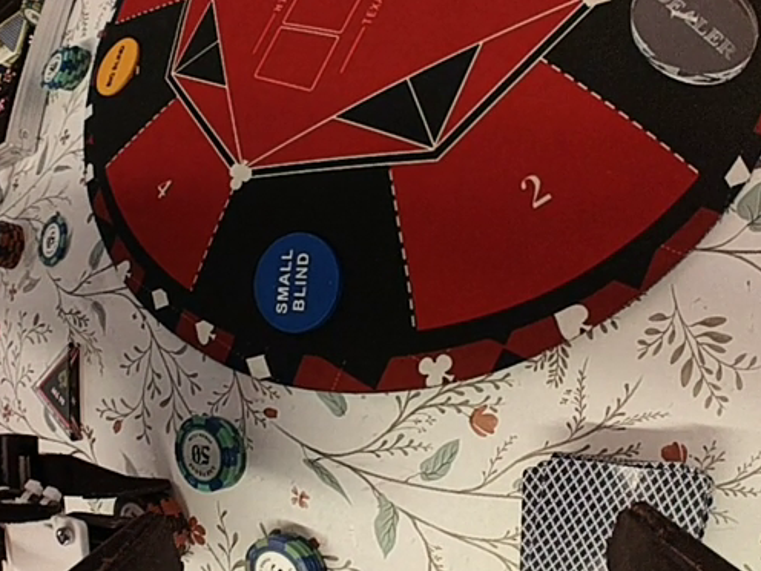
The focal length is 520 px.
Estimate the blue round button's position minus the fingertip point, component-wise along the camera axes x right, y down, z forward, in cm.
(-4.4, -5.5, 15.4)
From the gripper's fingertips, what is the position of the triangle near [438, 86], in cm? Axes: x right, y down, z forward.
(2.2, -14.3, 14.3)
